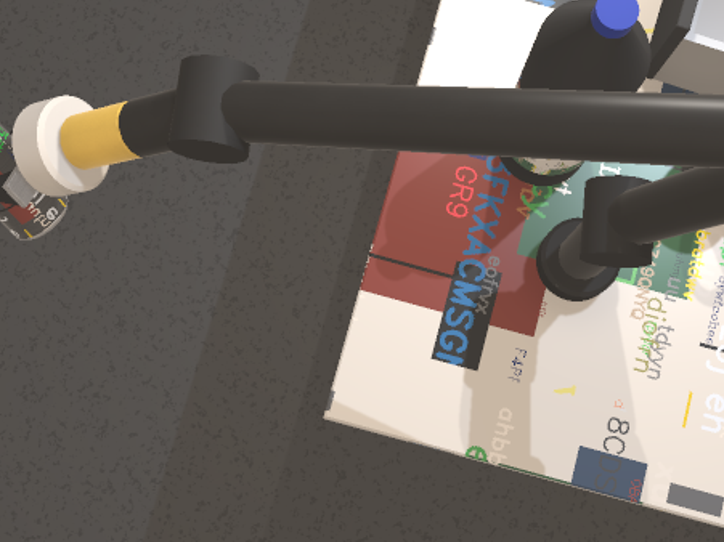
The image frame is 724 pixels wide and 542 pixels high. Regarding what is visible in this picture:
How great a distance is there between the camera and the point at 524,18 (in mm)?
1065

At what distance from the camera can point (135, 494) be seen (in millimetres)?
1619

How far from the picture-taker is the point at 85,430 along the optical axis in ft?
5.362

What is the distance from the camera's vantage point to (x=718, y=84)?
39.87 inches

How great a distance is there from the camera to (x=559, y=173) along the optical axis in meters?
0.993

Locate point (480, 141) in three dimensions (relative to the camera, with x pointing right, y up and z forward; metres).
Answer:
(0.074, 0.080, 0.677)

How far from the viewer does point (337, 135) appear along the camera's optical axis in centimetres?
71.8

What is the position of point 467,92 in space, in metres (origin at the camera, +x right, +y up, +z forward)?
(0.066, 0.112, 0.683)

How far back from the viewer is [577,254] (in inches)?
36.26

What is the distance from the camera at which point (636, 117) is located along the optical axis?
0.633 metres

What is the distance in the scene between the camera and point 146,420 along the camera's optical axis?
1.637 metres
